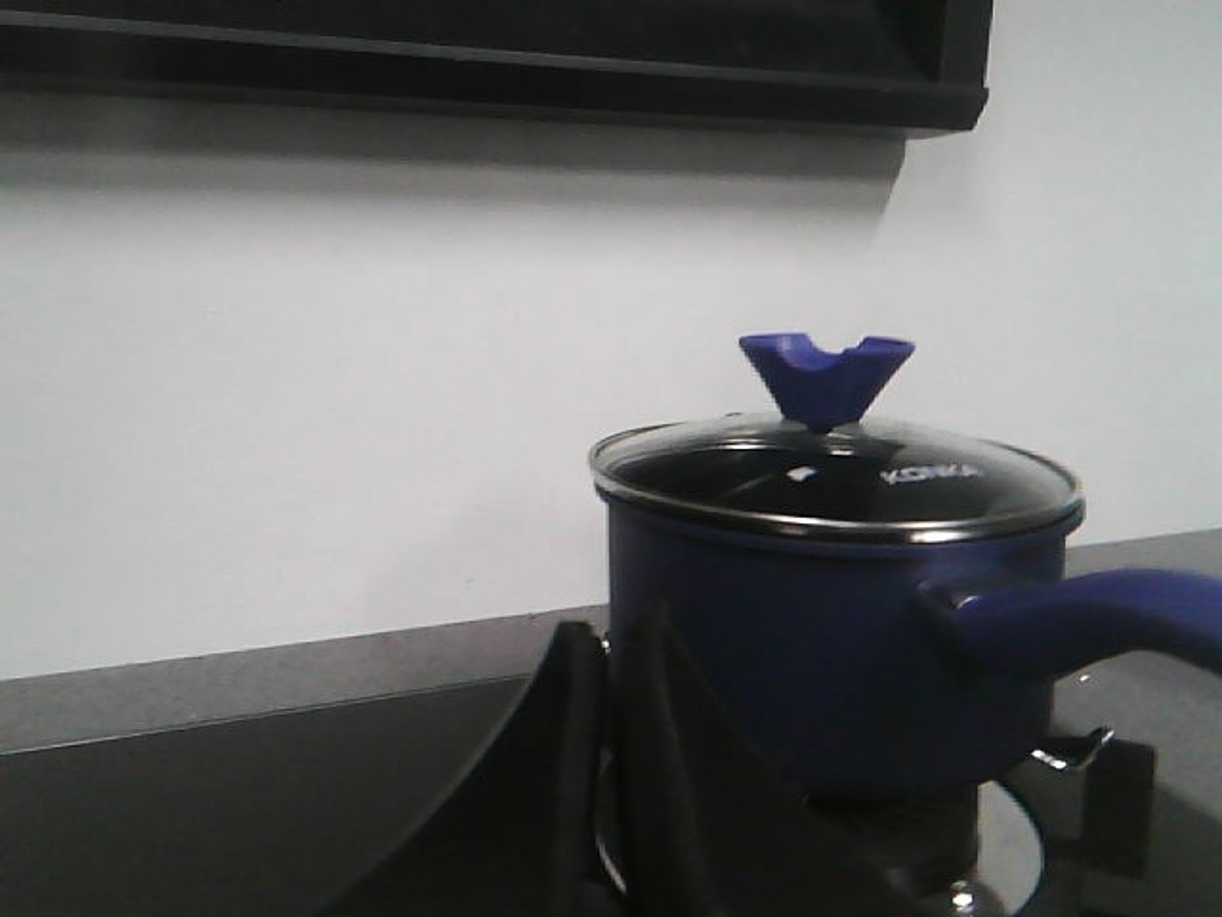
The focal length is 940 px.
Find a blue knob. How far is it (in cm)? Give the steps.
Position in the image: (823, 373)
Opposite edges: (822, 433), (826, 351)
Size in the image = √((826 − 822)² + (433 − 351)²) = 82 px
Physical size ≈ 2.9 cm
Distance from the camera = focal length × physical size / size in the image = 940 × 2.9 / 82 = 33.2 cm
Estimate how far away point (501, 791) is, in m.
0.08
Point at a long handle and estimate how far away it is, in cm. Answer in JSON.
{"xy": [1098, 618], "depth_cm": 21.1}
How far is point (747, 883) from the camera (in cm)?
6.5
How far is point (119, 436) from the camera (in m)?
0.50
